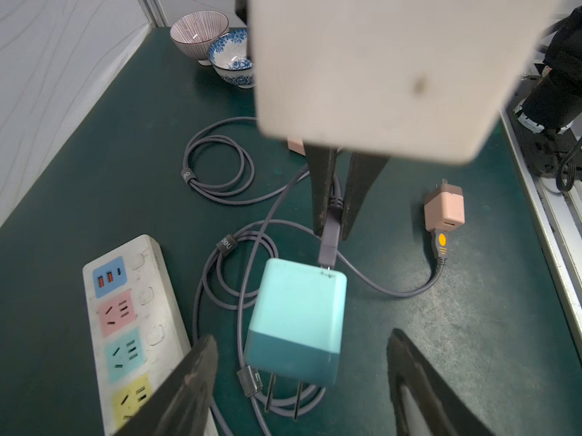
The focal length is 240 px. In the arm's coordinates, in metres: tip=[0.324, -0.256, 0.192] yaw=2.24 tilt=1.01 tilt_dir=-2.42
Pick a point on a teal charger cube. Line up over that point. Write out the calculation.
Teal charger cube: at (295, 327)
Where the gripper would land: (294, 349)
Offset right in the picture: about 0.000 m
Offset up in the picture: about 0.009 m
Picture right, in the arm's axes = (cos(yaw), sin(yaw)) = (cos(2.24), sin(2.24)) = (-0.620, 0.784)
Picture up, in the arm's axes = (-sin(yaw), cos(yaw)) = (-0.784, -0.620)
Move = offset right * picture right + offset up * picture up = 0.000 * (-0.620, 0.784) + 0.009 * (-0.784, -0.620) = (-0.007, -0.006) m
Goal = tip + move = (0.324, -0.256) + (-0.007, -0.006) = (0.317, -0.262) m
Distance to move = sqrt((-0.007)^2 + (-0.006)^2) = 0.009 m
Lined up before moving (within 0.02 m)? 0.009 < 0.02, so yes
